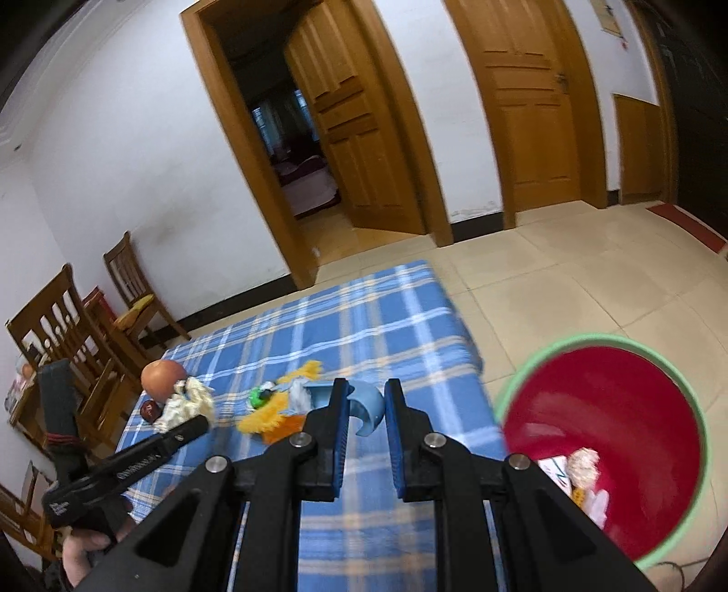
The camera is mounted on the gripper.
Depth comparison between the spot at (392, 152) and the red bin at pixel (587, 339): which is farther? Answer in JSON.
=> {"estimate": "spot at (392, 152)"}
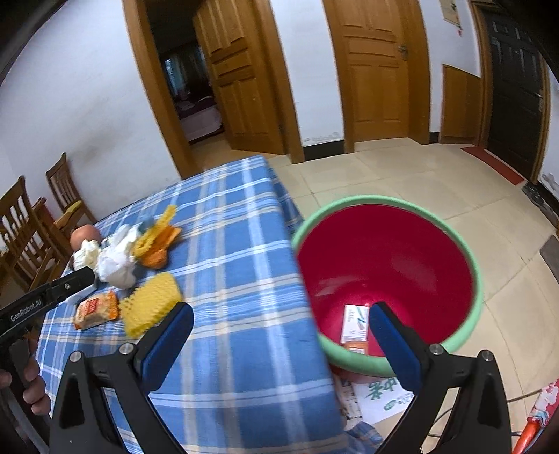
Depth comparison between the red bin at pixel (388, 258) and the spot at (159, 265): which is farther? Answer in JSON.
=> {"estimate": "red bin at pixel (388, 258)"}
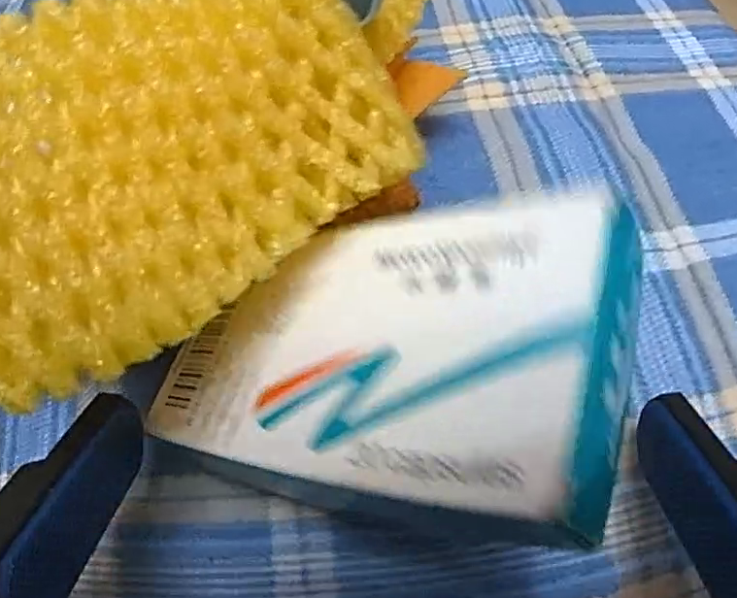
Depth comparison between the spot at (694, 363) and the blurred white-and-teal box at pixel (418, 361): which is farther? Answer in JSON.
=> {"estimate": "spot at (694, 363)"}
